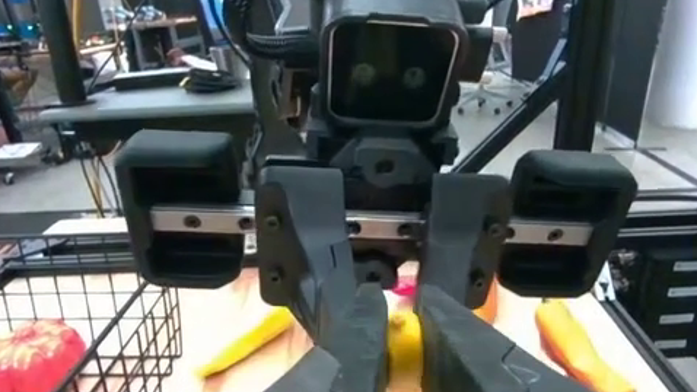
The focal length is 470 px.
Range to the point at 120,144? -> 0.931 m
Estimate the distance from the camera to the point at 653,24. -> 3.299 m
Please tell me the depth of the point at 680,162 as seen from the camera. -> 3.012 m
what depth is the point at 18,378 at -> 0.383 m
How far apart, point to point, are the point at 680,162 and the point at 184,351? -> 3.465 m
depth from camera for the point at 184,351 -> 0.467 m
